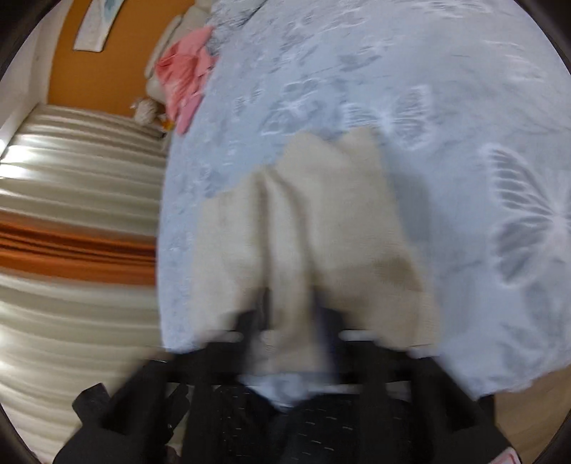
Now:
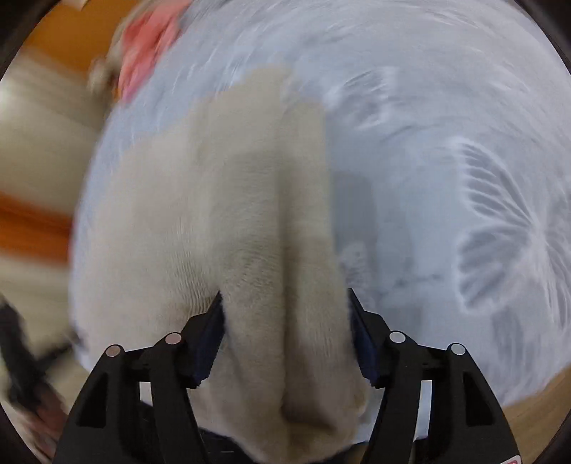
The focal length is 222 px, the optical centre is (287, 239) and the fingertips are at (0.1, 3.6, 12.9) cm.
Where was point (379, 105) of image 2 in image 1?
[421, 126]
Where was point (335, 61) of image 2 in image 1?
[377, 86]
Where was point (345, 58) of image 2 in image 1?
[384, 81]
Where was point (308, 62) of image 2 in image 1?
[357, 90]
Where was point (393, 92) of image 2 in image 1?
[430, 111]
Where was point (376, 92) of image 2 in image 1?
[417, 113]
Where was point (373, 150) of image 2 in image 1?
[422, 167]
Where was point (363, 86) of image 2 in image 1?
[406, 109]
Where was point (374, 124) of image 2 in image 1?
[421, 144]
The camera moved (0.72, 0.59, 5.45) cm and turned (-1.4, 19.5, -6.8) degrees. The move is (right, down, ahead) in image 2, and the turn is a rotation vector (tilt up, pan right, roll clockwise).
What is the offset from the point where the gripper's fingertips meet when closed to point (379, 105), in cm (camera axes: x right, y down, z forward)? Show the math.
Match in image 1: (421, 126)
Lens distortion: too large to triangulate
Depth by eye ≈ 13.9 cm
Right of the camera ≈ 7.2 cm
Down from the camera ≈ -10.6 cm
From the fingertips = (right, down, depth) - fingertips = (7.2, -10.6, 13.9) - (0.1, 3.6, 12.9) = (7.1, -14.2, 1.0) cm
Between the fingers? no
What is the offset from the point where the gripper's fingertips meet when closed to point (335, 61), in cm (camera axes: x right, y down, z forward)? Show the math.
Match in image 1: (377, 86)
Lens distortion: too large to triangulate
Depth by eye ≈ 16.8 cm
Right of the camera ≈ 5.0 cm
Down from the camera ≈ -18.3 cm
From the fingertips = (right, down, depth) - fingertips = (5.0, -18.3, 16.8) - (0.1, 3.6, 12.9) = (4.9, -21.9, 3.9) cm
Between the fingers? no
